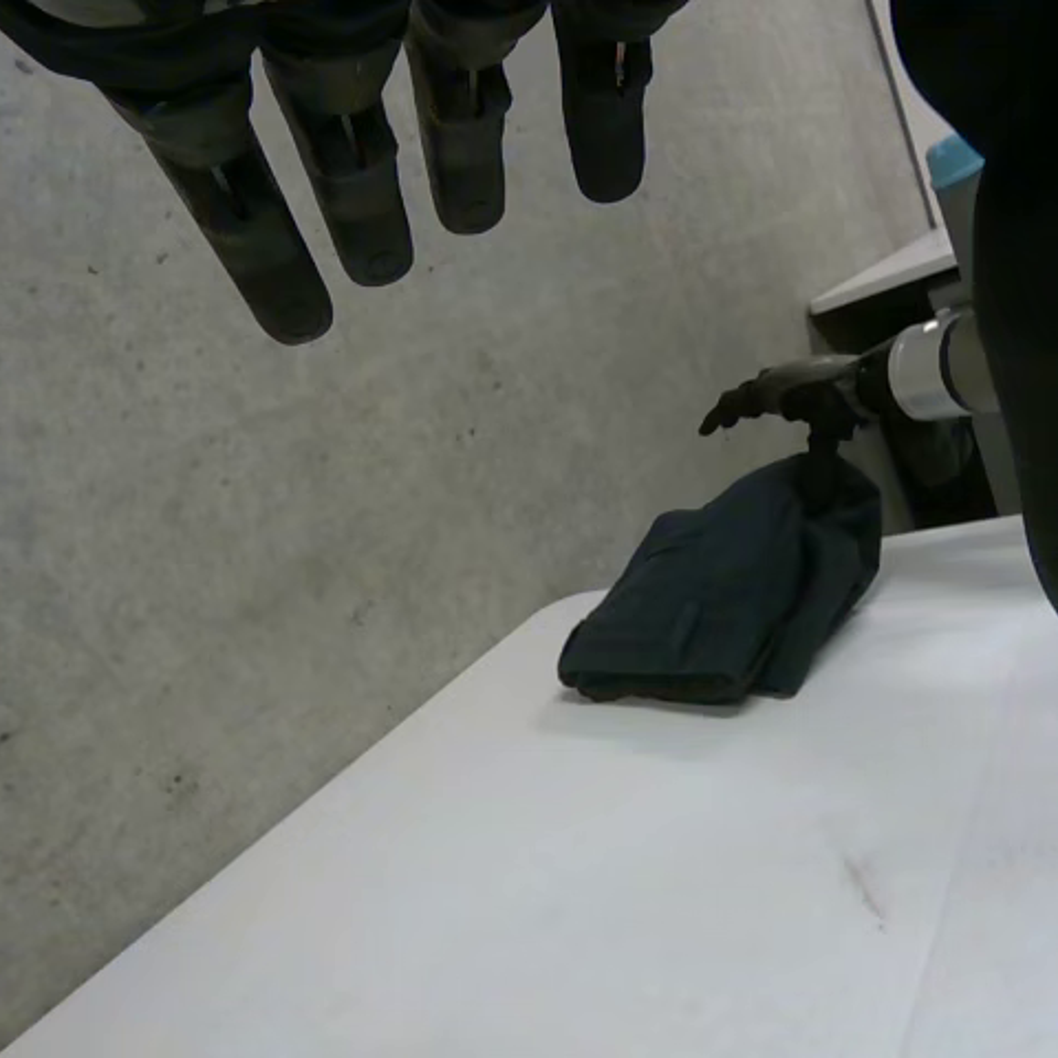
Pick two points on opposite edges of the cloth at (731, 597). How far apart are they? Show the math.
Physical size: about 21.8 cm
Edges: (657, 698), (836, 457)
Apparent size = sqrt((836 - 657)^2 + (698 - 457)^2) = 300 px
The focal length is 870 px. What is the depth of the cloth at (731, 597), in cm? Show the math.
Distance = focal length * physical size / apparent size = 870 * 21.8 / 300 = 63.2 cm
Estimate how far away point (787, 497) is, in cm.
64.9
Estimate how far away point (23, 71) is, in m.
0.634
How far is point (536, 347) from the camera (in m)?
1.047
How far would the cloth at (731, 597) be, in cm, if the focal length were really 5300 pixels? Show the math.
Distance = focal length * physical size / apparent size = 5300 * 21.8 / 300 = 385.1 cm
